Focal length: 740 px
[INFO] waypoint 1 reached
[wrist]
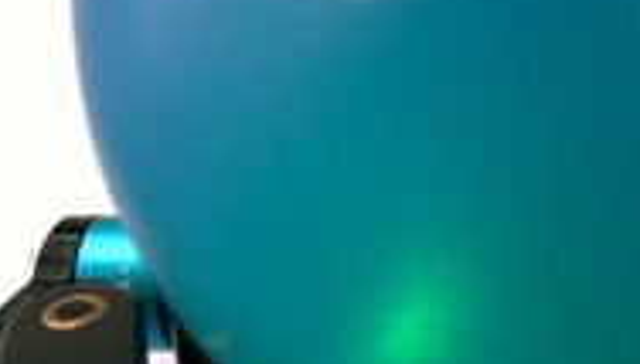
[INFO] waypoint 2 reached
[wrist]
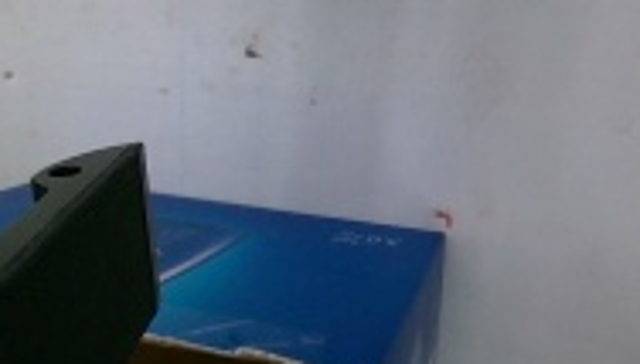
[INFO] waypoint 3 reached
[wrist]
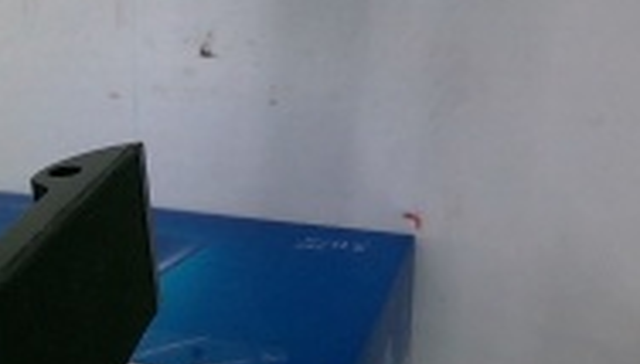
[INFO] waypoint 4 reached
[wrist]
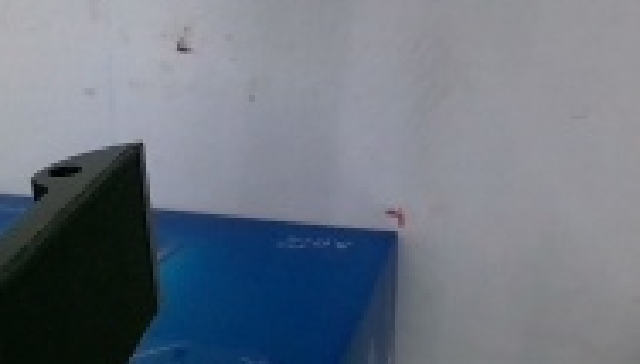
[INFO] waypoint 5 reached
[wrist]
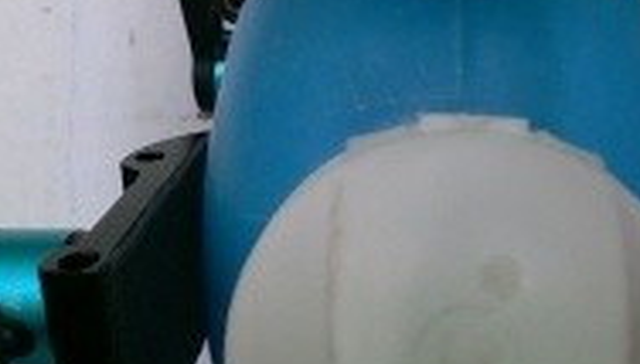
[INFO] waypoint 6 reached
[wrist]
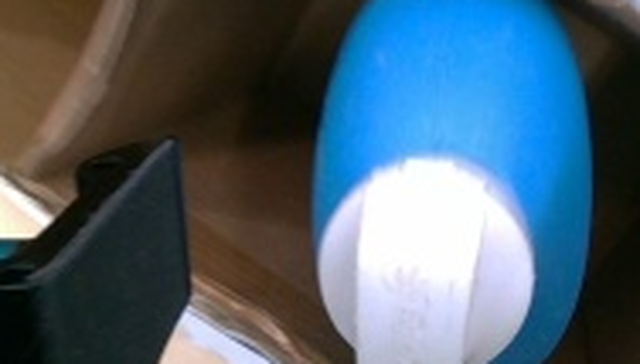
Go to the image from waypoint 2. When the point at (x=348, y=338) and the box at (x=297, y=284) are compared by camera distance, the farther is the box at (x=297, y=284).
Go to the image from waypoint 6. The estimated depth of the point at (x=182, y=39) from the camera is 18.2 cm.
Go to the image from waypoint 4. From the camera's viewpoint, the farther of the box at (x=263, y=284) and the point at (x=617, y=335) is the point at (x=617, y=335).
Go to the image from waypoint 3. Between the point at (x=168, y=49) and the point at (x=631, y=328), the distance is 27.3 cm.
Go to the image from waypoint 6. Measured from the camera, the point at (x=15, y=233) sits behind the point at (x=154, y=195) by 29.1 cm.
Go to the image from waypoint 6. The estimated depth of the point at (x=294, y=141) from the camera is 27.5 cm.
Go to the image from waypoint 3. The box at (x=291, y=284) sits 30.8 cm from the camera.
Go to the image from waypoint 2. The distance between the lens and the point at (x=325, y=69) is 38.9 cm.
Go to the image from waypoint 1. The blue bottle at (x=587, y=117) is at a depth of 5.3 cm.
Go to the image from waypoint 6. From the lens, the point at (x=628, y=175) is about 27.9 cm away.
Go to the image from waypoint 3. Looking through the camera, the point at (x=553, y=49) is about 33.6 cm away.
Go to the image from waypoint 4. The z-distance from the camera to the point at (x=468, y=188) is 35.7 cm.
